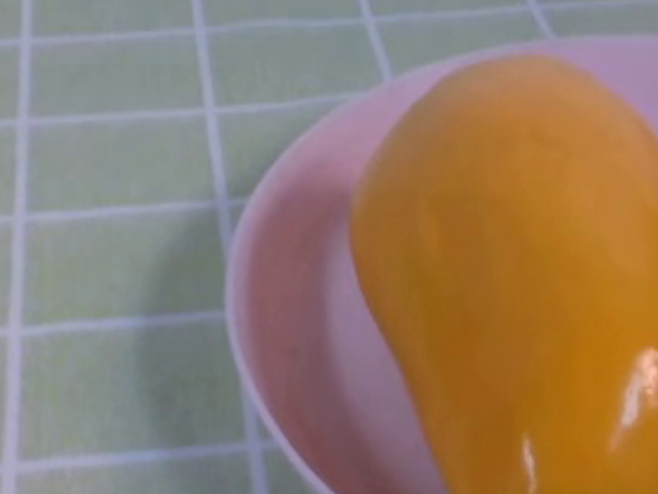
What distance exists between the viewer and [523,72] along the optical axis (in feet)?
0.930

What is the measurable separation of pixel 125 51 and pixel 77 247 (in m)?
0.085

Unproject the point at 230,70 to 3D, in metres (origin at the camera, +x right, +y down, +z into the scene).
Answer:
(-0.027, -0.048, 0.394)

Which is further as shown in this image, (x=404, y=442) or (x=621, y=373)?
(x=404, y=442)

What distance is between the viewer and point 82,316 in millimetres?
316

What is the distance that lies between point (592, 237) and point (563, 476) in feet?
0.141

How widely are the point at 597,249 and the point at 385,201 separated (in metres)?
0.048

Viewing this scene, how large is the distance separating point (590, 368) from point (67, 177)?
0.170m

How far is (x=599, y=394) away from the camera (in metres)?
0.225

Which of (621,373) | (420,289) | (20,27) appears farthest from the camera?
(20,27)

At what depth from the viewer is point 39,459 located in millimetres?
283

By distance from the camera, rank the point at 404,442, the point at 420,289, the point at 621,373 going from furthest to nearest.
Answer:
the point at 404,442 > the point at 420,289 > the point at 621,373

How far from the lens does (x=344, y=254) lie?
12.79 inches

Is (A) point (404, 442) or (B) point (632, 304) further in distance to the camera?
(A) point (404, 442)

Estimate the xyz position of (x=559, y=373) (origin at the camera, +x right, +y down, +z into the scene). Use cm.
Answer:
(3.6, 2.0, 22.7)

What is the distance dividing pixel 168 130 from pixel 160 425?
0.346 feet

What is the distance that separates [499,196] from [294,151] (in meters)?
0.084

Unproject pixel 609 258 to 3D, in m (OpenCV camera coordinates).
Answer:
(0.046, 0.002, 0.239)

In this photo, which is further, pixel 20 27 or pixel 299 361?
pixel 20 27

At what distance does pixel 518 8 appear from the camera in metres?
0.419

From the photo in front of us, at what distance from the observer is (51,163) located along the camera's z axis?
0.360 m

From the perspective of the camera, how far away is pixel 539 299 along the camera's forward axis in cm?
23.5

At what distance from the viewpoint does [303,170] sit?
326 millimetres
